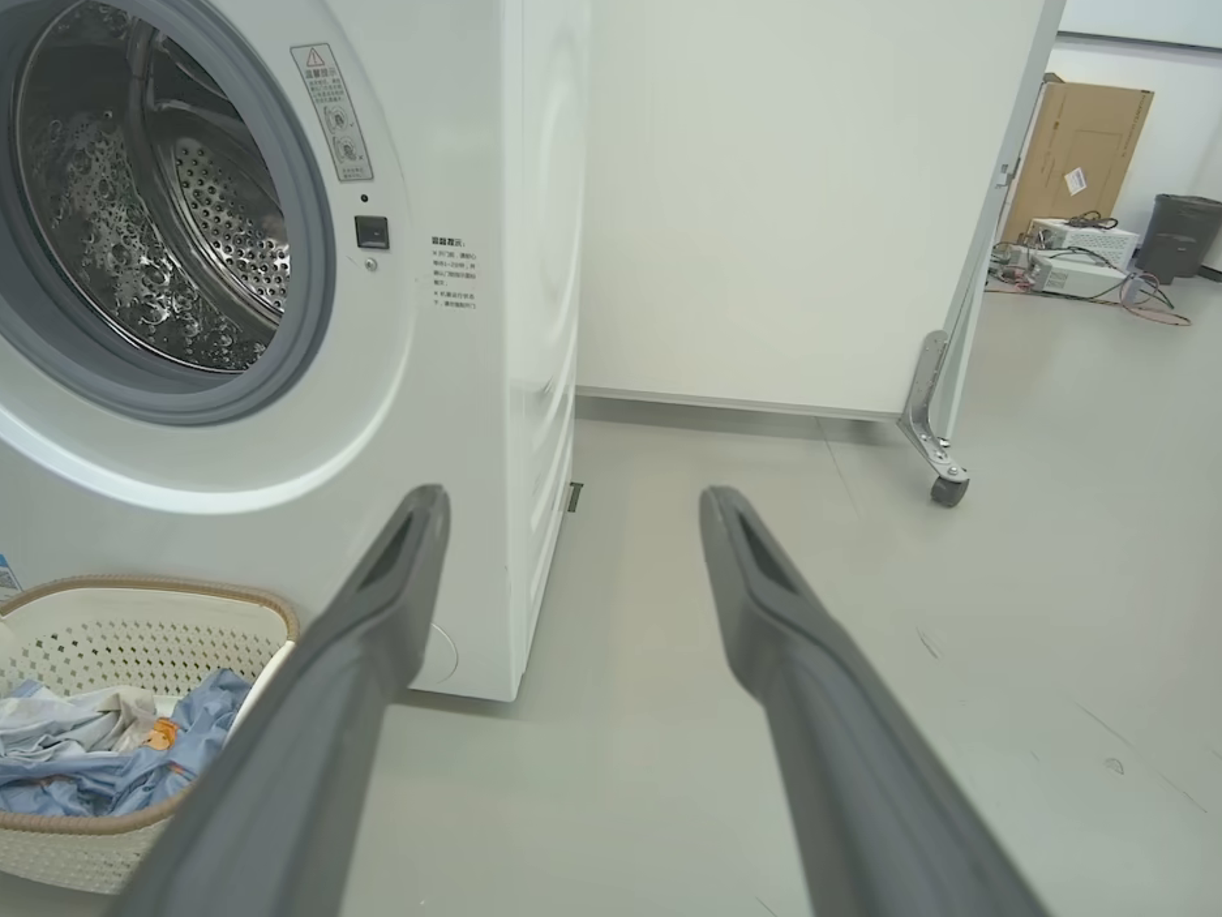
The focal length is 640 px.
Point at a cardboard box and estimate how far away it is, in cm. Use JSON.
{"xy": [1087, 129], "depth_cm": 235.9}
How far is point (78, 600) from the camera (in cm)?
58.0
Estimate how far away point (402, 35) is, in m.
0.344
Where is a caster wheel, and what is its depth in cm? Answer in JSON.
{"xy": [947, 491], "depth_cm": 96.6}
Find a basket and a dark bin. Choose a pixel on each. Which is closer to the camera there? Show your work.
Basket: pixel (89, 634), depth ~ 59.3 cm
Dark bin: pixel (1191, 217), depth ~ 223.0 cm
Compare the depths: 59.3 < 223.0
Closer: basket
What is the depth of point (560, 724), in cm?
63.1
